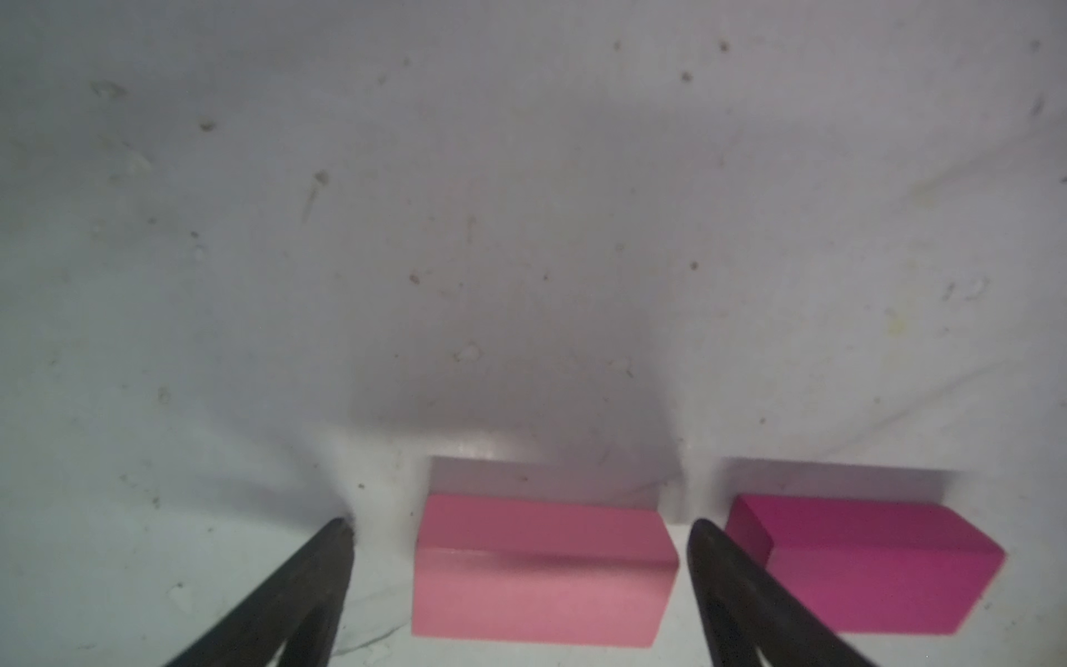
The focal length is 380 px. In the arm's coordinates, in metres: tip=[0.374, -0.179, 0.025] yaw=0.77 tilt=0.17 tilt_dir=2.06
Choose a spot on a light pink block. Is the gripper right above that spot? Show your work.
Light pink block: pixel (543, 567)
Spot straight below the gripper: (524, 540)
Error right in the picture ≈ 0.003 m
Error up in the picture ≈ 0.004 m
Picture right, in the arm's axes = (cos(yaw), sin(yaw)) = (cos(0.77), sin(0.77)) = (0.718, 0.696)
Picture up, in the arm's axes = (-sin(yaw), cos(yaw)) = (-0.696, 0.718)
Move = error right × picture right + error up × picture up = 0.003 × (0.718, 0.696) + 0.004 × (-0.696, 0.718) = (-0.001, 0.005) m
New position = tip + move = (0.374, -0.179) + (-0.001, 0.005) = (0.373, -0.174) m
Length of the move = √((-0.001)² + 0.005²) = 0.005 m
Lined up (within 0.02 m)? 0.005 < 0.02, so yes
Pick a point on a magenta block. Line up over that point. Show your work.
Magenta block: pixel (861, 565)
Spot straight below the gripper: (524, 540)
Error right in the picture ≈ 0.078 m
Error up in the picture ≈ 0.001 m
Picture right, in the arm's axes = (cos(yaw), sin(yaw)) = (cos(0.77), sin(0.77)) = (0.718, 0.696)
Picture up, in the arm's axes = (-sin(yaw), cos(yaw)) = (-0.696, 0.718)
Move = error right × picture right + error up × picture up = 0.078 × (0.718, 0.696) + 0.001 × (-0.696, 0.718) = (0.055, 0.055) m
New position = tip + move = (0.374, -0.179) + (0.055, 0.055) = (0.429, -0.124) m
Length of the move = √(0.055² + 0.055²) = 0.078 m
Already lined up (within 0.02 m)? 0.078 ≥ 0.02, so no
